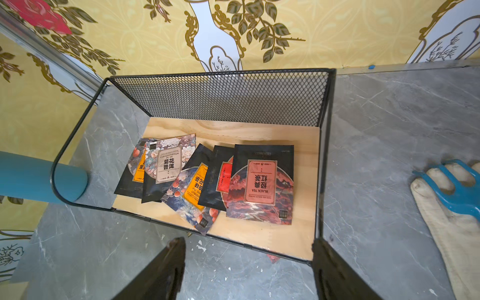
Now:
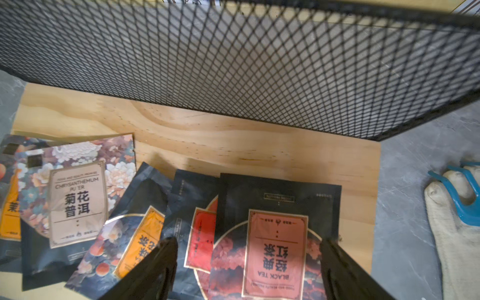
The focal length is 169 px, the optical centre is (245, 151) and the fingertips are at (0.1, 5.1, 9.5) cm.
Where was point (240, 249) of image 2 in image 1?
[243, 179]
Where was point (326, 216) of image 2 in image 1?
[287, 160]
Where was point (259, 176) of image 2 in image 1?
[253, 144]
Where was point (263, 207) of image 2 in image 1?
[254, 158]
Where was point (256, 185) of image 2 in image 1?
[251, 148]
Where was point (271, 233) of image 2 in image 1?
[259, 169]
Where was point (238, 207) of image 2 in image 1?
[243, 159]
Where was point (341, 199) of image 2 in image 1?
[294, 152]
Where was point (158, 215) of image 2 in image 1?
[205, 166]
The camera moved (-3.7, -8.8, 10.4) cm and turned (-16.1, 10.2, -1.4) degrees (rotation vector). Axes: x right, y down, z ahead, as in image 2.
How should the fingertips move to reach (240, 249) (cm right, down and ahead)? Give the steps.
Same point in image 1: (243, 179)
Lens distortion: small
With the camera's turn undone = (243, 179) rotated by (16.1, -10.2, 1.4) degrees = (212, 131)
Disparity in y = 131 - 249 = -118 px
Pixels from centre = 131 - 151 = -20 px
Depth = (focal length * move down - pixels from centre * move ahead) / disparity = (169 * (-8.8) - (-20) * 10.4) / (-118) = (-1487.2 - (-208)) / (-118) = -1279.2 / (-118) = 10.8 cm
Right of the camera: about -0.3 cm
Down from the camera: about 5.9 cm
Offset = (right, down, depth) - fingertips = (-0.3, 5.9, 10.8) - (0.1, 5.1, 9.5) = (-0.4, 0.8, 1.3) cm
Is that point where the fingertips would close? maybe
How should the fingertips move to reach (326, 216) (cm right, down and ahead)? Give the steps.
Same point in image 1: (287, 160)
Lens distortion: small
With the camera's turn undone = (287, 160) rotated by (16.1, -10.2, 1.4) degrees = (257, 113)
Disparity in y = 113 - 216 = -103 px
Pixels from centre = 113 - 151 = -38 px
Depth = (focal length * move down - pixels from centre * move ahead) / disparity = (169 * (-8.8) - (-38) * 10.4) / (-103) = (-1487.2 - (-395.2)) / (-103) = -1092 / (-103) = 10.6 cm
Right of the camera: about 5.2 cm
Down from the camera: about 3.9 cm
Offset = (right, down, depth) - fingertips = (5.2, 3.9, 10.6) - (0.1, 5.1, 9.5) = (5.1, -1.2, 1.1) cm
Is that point where the fingertips would close? no
